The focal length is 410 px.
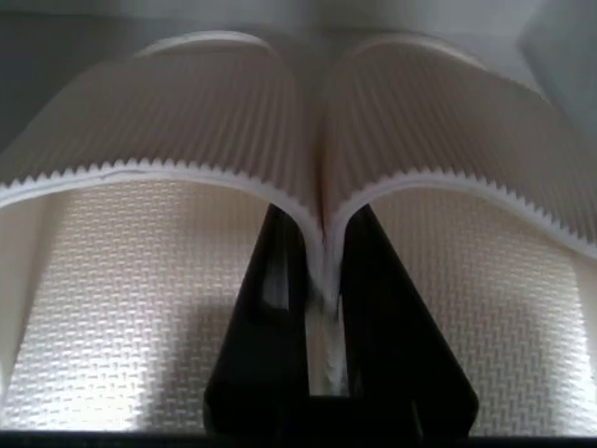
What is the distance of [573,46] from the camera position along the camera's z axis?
0.732 feet

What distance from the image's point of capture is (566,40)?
0.229 metres

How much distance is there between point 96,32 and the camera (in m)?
0.232

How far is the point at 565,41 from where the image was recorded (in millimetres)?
230

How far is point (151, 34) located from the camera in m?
0.239

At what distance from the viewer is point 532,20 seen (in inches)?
10.17

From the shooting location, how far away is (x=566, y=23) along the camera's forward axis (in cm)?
23.0

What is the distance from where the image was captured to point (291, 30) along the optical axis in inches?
10.40

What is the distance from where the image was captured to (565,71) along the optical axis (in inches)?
8.98
